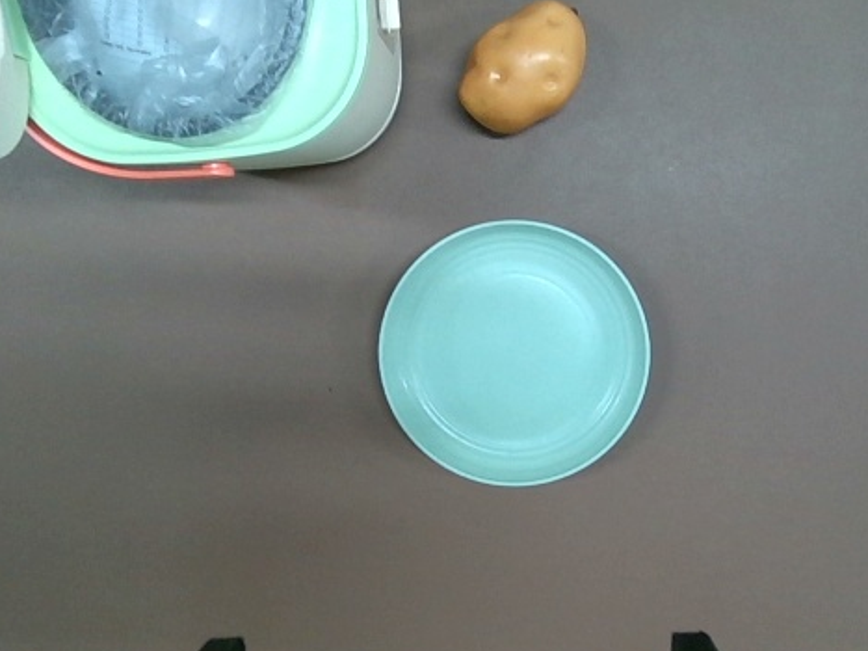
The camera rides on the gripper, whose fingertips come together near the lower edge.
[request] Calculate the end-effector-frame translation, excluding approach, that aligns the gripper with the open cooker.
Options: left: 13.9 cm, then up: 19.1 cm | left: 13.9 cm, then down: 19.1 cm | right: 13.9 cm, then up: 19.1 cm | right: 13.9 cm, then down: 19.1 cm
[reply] left: 13.9 cm, then up: 19.1 cm
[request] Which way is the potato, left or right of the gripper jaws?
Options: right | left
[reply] right
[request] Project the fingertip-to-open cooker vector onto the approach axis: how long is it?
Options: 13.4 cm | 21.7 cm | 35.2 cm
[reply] 21.7 cm
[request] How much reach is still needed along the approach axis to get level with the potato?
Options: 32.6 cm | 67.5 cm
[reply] 32.6 cm
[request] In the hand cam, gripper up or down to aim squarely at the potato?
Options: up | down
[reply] up
